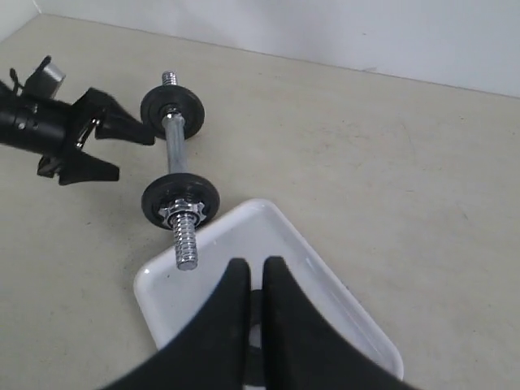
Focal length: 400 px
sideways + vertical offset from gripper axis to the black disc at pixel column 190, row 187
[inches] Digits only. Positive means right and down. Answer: -3, 4
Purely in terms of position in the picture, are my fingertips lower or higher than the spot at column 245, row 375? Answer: higher
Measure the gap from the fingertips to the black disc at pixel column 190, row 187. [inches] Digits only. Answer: 14
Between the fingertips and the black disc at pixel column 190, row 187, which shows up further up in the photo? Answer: the black disc at pixel column 190, row 187
